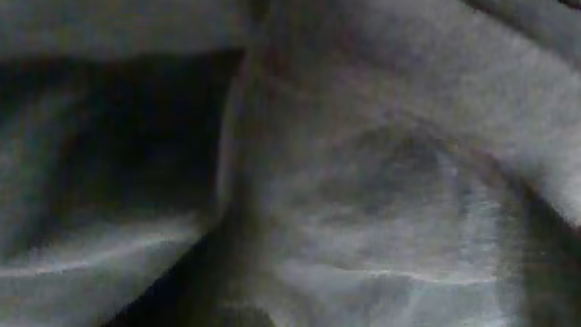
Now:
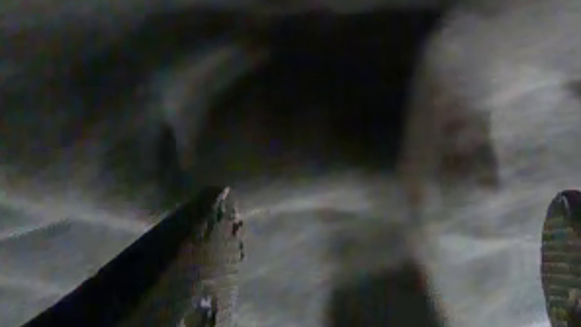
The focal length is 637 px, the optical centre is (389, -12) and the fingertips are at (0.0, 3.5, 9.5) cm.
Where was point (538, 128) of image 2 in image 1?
[379, 164]
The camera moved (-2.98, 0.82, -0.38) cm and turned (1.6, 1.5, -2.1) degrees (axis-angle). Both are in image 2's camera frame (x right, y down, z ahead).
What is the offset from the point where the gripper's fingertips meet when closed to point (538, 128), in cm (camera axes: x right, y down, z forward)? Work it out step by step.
Same point in image 1: (379, 164)
Lens distortion: small
Corrected for the turn = (379, 164) rotated by (-1.6, -1.5, 2.1) degrees = (355, 183)
Shift in x = 355 − 538 = -183 px
Pixels from centre = 355 − 389 = -34 px
Depth = (focal length × move right − pixels from centre × move ahead) ÷ shift = (637 × (-2.98) − (-34) × (-0.38)) ÷ (-183) = (-1898.26 − 12.92) ÷ (-183) = -1911.18 ÷ (-183) = 10.4 cm
Right of the camera = (x − centre x) × depth ÷ focal length = (538 − 389) × 10.4 ÷ 637 = 2.4 cm
Down from the camera = (y − centre y) × depth ÷ focal length = (128 − (-12)) × 10.4 ÷ 637 = 2.3 cm
From the fingertips = (right, down, depth) − fingertips = (2.4, 2.3, 10.4) − (0.0, 3.5, 9.5) = (2.4, -1.2, 0.9) cm
If I closed now, would that point be between the fingertips? maybe
